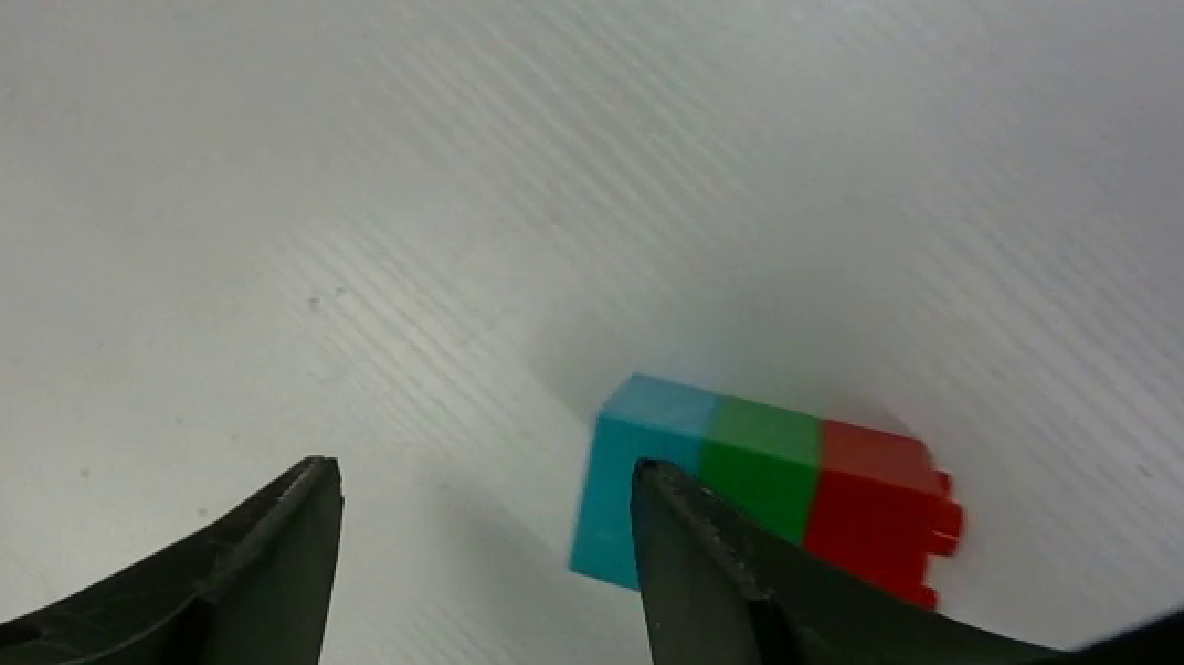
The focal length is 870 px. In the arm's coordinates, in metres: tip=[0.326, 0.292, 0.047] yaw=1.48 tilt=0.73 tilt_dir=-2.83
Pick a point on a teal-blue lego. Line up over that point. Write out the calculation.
Teal-blue lego: pixel (654, 418)
Where the gripper would land: (550, 415)
Gap right in the image ≈ 0.026 m
Gap up in the image ≈ 0.008 m
Image right, in the arm's axes = (cos(yaw), sin(yaw)) = (cos(1.48), sin(1.48)) = (0.091, 0.996)
Image up, in the arm's axes = (-sin(yaw), cos(yaw)) = (-0.996, 0.091)
Move = gap right × image right + gap up × image up = 0.026 × (0.091, 0.996) + 0.008 × (-0.996, 0.091) = (-0.006, 0.027) m
New position = tip + move = (0.326, 0.292) + (-0.006, 0.027) = (0.320, 0.319) m
Length of the move = √((-0.006)² + 0.027²) = 0.028 m
Lined up before the move (within 0.02 m)? 0.028 ≥ 0.02, so no
